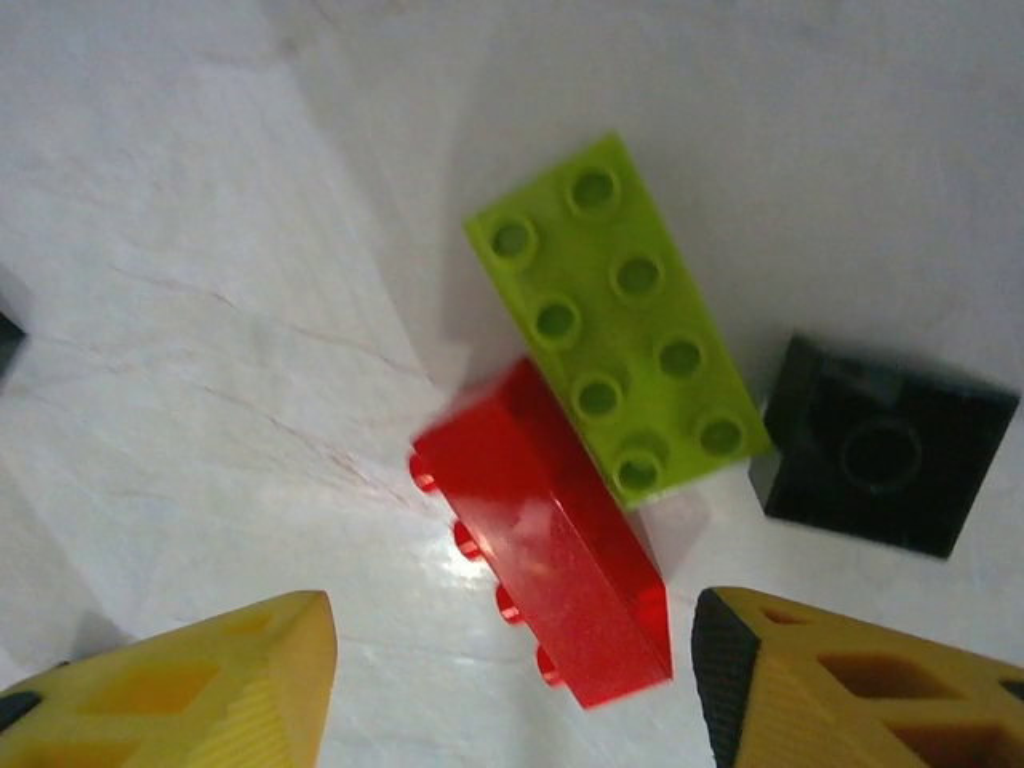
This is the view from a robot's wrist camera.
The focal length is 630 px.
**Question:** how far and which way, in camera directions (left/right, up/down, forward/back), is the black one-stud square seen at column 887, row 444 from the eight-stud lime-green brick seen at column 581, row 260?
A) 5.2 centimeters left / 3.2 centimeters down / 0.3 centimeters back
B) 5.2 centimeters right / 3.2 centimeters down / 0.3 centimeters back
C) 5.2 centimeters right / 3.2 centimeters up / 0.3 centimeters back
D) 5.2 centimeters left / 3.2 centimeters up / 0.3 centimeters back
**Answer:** B

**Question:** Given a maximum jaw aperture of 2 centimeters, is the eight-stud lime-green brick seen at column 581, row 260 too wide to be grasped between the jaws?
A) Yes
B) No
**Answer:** A

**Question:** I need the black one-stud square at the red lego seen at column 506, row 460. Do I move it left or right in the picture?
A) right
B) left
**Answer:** B

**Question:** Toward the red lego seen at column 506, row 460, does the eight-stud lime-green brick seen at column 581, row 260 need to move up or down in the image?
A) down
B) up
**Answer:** A

